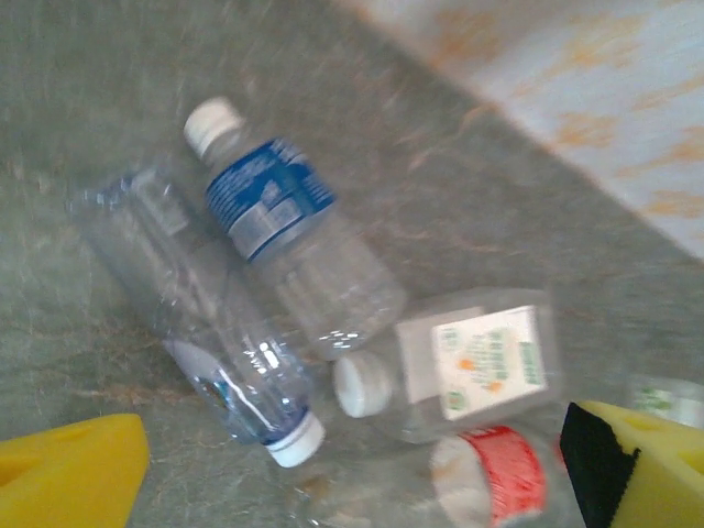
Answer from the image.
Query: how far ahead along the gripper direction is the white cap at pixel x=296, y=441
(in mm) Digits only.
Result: 101
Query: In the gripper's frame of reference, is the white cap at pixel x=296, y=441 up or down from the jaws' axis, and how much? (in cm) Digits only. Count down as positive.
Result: 12
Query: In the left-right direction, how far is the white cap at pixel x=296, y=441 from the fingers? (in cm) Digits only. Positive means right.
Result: -3
